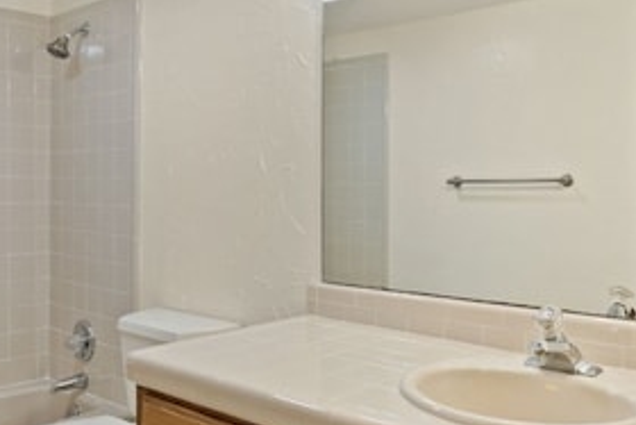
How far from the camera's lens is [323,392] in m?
1.16

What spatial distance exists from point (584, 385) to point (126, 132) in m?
2.01

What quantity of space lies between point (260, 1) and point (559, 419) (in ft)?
4.89

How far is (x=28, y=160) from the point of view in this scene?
305 cm

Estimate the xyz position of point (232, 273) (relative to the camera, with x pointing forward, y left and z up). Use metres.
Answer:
(2.16, 0.26, -0.20)

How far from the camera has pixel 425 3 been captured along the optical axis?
65.0 inches

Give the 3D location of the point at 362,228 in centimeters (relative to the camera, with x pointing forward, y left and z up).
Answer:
(180, -13, -4)

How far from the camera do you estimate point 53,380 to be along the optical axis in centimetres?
306

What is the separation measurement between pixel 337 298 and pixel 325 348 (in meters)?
0.34

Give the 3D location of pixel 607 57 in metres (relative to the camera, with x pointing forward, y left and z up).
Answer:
(1.32, -0.63, 0.33)

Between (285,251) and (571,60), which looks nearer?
(571,60)

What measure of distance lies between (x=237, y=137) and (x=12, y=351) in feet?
5.25

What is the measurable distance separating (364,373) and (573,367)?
401mm

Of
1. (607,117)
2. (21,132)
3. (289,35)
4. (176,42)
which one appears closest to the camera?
(607,117)

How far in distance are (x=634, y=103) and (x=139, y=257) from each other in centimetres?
187

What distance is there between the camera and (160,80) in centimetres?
245

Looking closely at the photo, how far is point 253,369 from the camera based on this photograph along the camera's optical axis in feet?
4.32

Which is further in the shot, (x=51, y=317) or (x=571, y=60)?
(x=51, y=317)

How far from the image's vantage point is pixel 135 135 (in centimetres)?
256

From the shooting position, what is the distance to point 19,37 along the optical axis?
9.86 feet

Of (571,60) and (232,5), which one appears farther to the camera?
(232,5)

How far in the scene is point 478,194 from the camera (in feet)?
5.14

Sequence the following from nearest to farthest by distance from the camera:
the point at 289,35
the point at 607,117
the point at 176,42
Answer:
the point at 607,117 < the point at 289,35 < the point at 176,42
